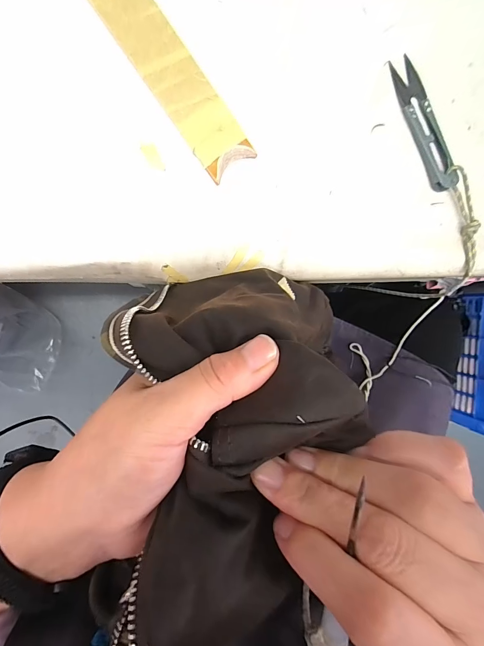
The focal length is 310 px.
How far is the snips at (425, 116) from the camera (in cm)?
24.0
